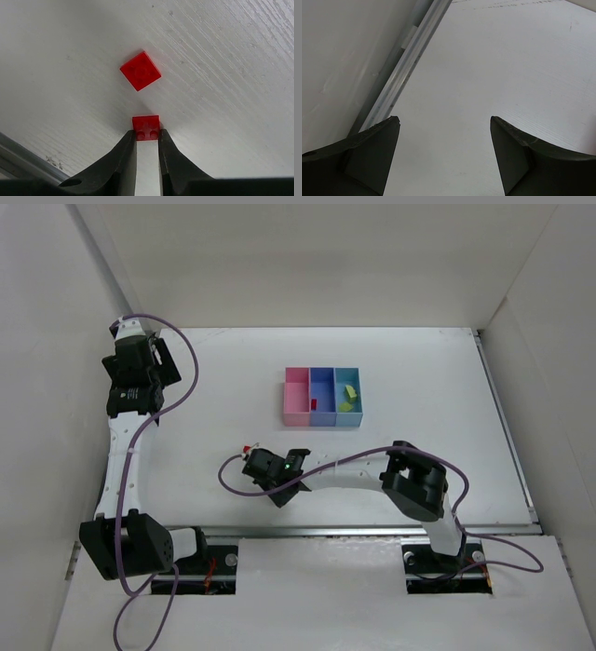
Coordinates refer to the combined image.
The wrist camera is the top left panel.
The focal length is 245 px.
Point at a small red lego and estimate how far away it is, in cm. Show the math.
Position in the image: (146, 124)
Endpoints: (134, 129), (160, 127)
Size in pixels = √((160 - 134)² + (129 - 127)²) = 26 px
Actual size ≈ 1.6 cm
Distance = focal length · actual size / size in pixels = 245 · 1.6 / 26 = 15.1 cm
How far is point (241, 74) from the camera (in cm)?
13.1
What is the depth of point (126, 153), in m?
0.10
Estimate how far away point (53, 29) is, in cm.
12.1
